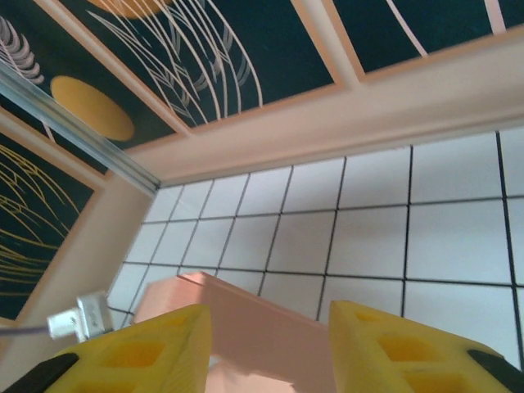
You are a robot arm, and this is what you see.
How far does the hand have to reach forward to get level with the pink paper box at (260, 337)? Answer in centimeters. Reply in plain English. The axial distance from the jaws to the pink paper box at (260, 337) is 6.4 cm.
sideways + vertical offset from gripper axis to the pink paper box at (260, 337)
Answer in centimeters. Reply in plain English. To line the gripper up with the pink paper box at (260, 337) in its own frame, it should move 0.3 cm to the left and 8.3 cm down.
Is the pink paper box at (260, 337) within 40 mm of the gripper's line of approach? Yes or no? no
